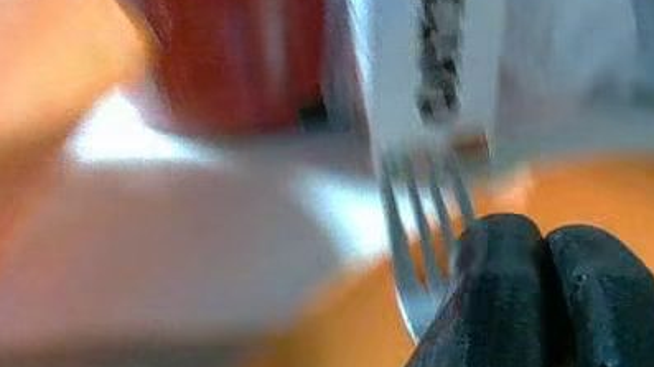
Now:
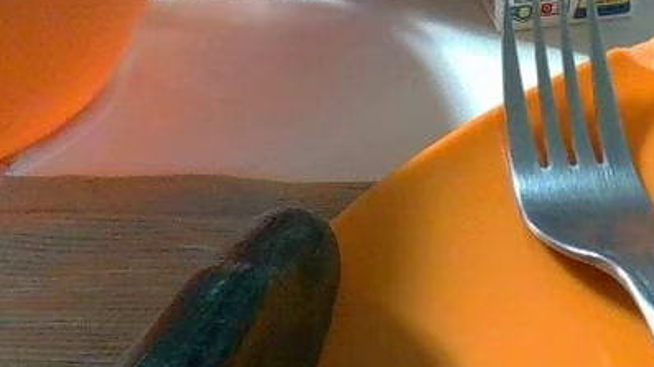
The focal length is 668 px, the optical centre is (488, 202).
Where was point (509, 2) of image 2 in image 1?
[385, 155]
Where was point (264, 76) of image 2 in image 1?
[161, 236]
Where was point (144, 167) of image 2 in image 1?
[49, 330]
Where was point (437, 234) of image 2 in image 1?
[333, 364]
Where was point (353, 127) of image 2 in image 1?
[249, 277]
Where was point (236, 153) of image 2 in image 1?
[140, 310]
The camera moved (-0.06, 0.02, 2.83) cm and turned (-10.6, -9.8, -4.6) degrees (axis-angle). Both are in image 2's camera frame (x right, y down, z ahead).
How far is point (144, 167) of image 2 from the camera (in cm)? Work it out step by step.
Match in image 1: (49, 330)
Lens distortion: small
Corrected for the turn = (49, 330) rotated by (10.6, 9.8, 4.6) degrees = (199, 171)
Parallax in x = 199 − 144 = 55 px
Pixels from centre = 199 − 488 = -289 px
Depth = (focal length × move right − pixels from centre × move ahead) / parallax = (668 × (-0.06) − (-289) × 2.83) / 55 = (-40.08 − (-817.87)) / 55 = 777.79 / 55 = 14.1 cm
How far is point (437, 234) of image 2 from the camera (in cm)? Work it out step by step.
Match in image 1: (333, 364)
Lens distortion: small
Corrected for the turn = (333, 364) rotated by (10.6, 9.8, 4.6) degrees = (446, 227)
Parallax in x = 446 − 437 = 9 px, too small to triangulate
Estimated depth ≈ 11.6 cm
